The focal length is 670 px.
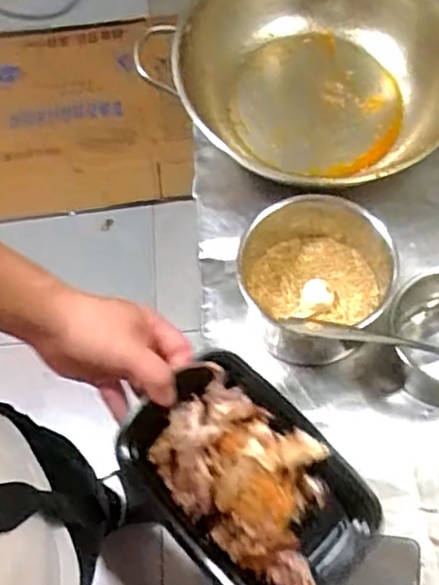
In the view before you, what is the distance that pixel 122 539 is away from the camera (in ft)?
4.425

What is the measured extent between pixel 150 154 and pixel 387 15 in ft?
3.331

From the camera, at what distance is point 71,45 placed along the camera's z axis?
6.456 feet

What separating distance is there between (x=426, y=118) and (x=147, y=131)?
3.486 feet

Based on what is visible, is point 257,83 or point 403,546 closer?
point 403,546

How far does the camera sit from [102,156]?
71.99 inches

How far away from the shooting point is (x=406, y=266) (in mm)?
765

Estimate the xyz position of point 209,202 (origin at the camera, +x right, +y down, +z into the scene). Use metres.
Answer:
(-0.012, -0.107, 0.824)

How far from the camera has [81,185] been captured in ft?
6.231

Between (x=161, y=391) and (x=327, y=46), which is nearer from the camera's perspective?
(x=161, y=391)

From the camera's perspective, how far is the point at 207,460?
552 millimetres

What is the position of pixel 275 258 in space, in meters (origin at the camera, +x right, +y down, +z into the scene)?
(0.061, -0.036, 0.734)

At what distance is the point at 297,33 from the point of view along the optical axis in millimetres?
877

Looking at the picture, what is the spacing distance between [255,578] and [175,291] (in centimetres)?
125.2

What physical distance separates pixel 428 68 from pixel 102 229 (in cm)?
109.8

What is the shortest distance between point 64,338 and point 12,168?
1522 mm

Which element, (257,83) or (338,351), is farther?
(257,83)

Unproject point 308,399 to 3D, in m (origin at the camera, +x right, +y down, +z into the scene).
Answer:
(0.093, 0.113, 0.699)

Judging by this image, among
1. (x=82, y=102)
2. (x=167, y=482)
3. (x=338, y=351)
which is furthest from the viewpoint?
(x=82, y=102)

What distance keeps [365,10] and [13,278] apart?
579 mm

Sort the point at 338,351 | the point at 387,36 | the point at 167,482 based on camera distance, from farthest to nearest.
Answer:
the point at 387,36 → the point at 338,351 → the point at 167,482

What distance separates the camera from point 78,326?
1.749 ft

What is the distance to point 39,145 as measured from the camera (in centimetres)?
186.5
